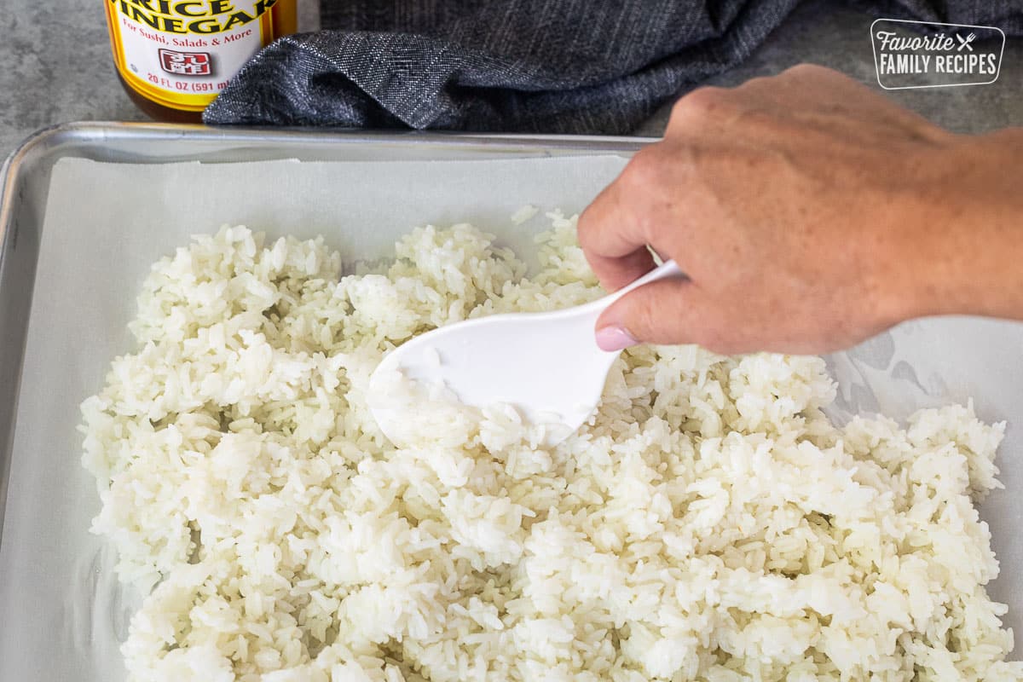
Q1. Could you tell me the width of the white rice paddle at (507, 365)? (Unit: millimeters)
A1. Around 62 millimeters

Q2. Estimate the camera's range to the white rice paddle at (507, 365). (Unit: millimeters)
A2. Around 672 millimeters

